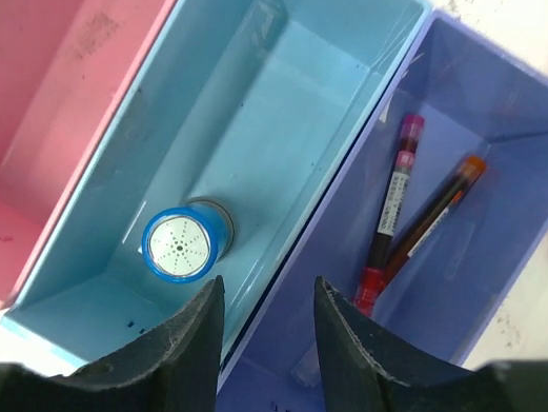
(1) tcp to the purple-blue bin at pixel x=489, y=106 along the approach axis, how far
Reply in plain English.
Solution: It's 68 millimeters.
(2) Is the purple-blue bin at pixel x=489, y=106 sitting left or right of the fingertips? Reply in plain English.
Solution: Pretty sure it's right.
